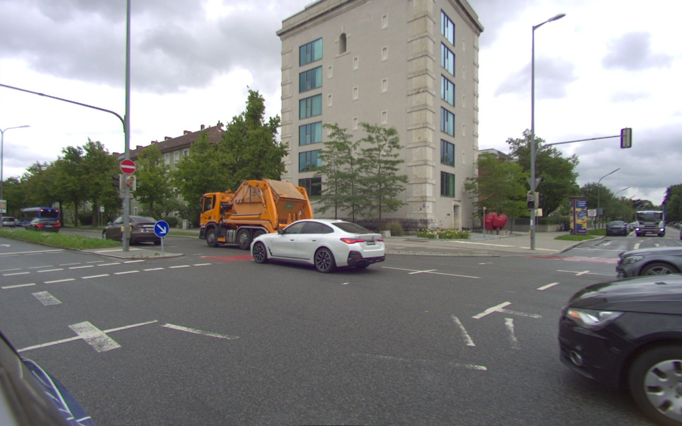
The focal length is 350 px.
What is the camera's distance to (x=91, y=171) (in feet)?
158

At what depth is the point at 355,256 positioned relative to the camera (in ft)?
30.1

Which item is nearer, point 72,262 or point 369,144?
point 72,262

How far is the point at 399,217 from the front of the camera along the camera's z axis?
30428mm

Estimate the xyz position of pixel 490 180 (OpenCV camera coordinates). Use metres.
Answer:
(14.96, -2.91, 34.37)

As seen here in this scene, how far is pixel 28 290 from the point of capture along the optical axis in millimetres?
7120

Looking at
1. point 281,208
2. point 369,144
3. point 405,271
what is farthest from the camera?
point 369,144

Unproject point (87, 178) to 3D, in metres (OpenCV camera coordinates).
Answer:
(-32.36, -4.31, 46.29)

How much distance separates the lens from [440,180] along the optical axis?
3100 centimetres

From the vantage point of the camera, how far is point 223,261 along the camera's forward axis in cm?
1201

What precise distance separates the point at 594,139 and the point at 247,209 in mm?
18129

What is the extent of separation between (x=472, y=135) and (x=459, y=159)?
5039mm

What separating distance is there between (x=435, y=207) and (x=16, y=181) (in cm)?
9443

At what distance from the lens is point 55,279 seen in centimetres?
842

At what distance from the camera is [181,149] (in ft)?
187

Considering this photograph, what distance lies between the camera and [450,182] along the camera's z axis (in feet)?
120

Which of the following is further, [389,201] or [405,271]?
[389,201]

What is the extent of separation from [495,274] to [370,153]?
60.6 ft

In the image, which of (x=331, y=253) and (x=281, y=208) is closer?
(x=331, y=253)

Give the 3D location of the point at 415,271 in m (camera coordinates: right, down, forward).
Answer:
(2.35, 1.70, 10.46)

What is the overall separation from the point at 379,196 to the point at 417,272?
1723 cm

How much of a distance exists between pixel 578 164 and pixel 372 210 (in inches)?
1406

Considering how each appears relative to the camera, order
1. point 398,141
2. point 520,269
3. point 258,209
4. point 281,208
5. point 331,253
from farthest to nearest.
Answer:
1. point 398,141
2. point 258,209
3. point 281,208
4. point 520,269
5. point 331,253
